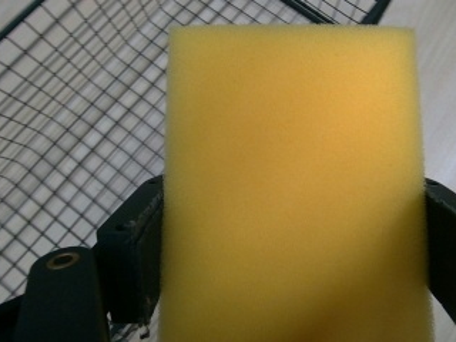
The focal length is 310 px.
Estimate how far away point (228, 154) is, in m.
0.076
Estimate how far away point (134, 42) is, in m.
0.239
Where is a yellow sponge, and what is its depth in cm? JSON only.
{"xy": [295, 262], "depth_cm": 7.5}
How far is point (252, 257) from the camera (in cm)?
7.5
